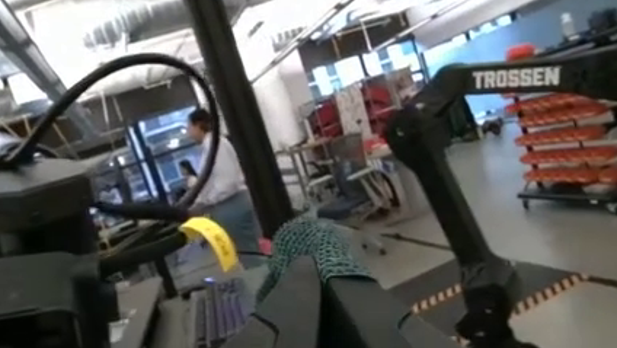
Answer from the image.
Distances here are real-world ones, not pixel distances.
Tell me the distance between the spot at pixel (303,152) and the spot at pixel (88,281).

approx 5.06 m

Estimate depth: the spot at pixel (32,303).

I'd say 0.17 m.

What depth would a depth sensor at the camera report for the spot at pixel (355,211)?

Looks like 4.85 m.

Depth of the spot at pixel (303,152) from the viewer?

Estimated at 5.24 m.

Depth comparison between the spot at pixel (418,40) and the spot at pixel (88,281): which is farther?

The more distant is the spot at pixel (418,40).

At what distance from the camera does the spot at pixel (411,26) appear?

Looks like 5.63 m.

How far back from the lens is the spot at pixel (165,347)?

I'd say 1.02 m.

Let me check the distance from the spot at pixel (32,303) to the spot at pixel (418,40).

About 5.85 m, straight-line.

